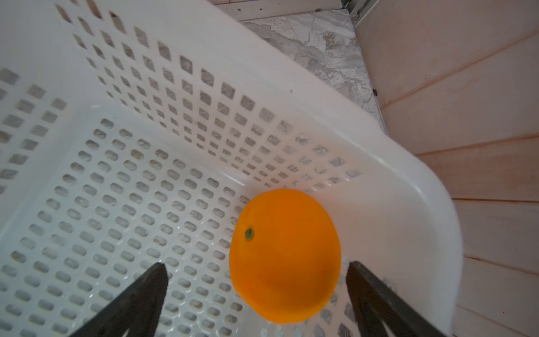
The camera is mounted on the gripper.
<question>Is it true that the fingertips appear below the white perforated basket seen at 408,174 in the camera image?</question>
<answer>Yes.</answer>
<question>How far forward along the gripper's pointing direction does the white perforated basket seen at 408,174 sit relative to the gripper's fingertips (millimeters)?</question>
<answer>Estimated 17 millimeters.</answer>
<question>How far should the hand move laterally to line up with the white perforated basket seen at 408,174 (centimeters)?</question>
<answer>Probably 7.1 centimeters to the right.</answer>
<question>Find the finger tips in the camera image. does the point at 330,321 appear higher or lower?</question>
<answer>The point at 330,321 is lower in the camera image.</answer>
